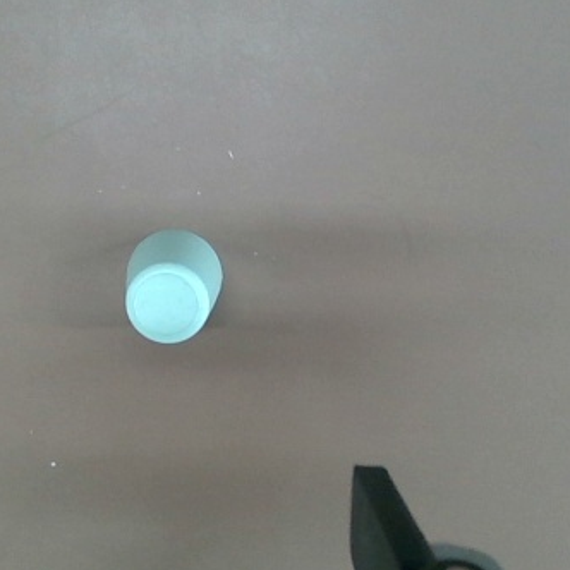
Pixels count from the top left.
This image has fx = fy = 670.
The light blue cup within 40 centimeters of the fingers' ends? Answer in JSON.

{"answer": true}

